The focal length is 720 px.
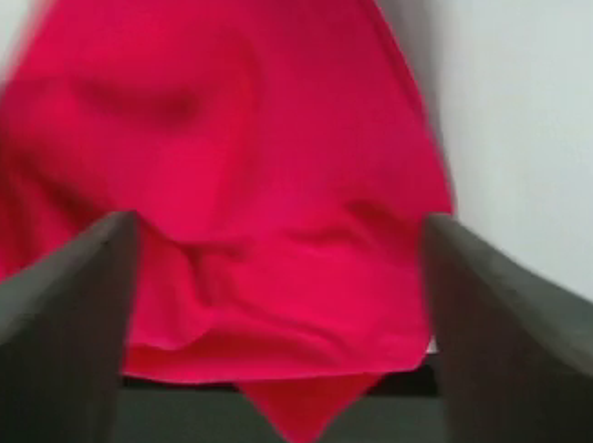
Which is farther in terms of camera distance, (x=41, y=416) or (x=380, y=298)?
(x=380, y=298)

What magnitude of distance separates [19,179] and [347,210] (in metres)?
0.18

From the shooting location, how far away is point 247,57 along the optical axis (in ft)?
1.05

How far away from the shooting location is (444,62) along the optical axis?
30.9 centimetres

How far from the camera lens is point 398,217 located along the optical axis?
0.35 meters

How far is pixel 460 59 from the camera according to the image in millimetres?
306

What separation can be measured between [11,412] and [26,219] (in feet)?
1.07

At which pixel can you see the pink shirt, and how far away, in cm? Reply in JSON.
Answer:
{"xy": [216, 95], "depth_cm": 33.7}

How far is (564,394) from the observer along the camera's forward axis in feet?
0.26

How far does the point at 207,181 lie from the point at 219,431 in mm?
198

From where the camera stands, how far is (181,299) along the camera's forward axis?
396 mm

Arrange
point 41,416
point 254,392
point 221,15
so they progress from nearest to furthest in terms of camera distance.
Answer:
1. point 41,416
2. point 221,15
3. point 254,392

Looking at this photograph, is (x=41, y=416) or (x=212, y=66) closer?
(x=41, y=416)

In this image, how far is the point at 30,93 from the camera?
0.37 meters

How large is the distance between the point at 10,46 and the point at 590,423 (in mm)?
362

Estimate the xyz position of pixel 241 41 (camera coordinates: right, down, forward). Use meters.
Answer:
(-0.025, -0.081, 0.316)

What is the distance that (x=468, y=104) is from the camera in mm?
316

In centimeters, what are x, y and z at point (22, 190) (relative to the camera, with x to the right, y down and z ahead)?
(-15.1, -1.7, 38.9)
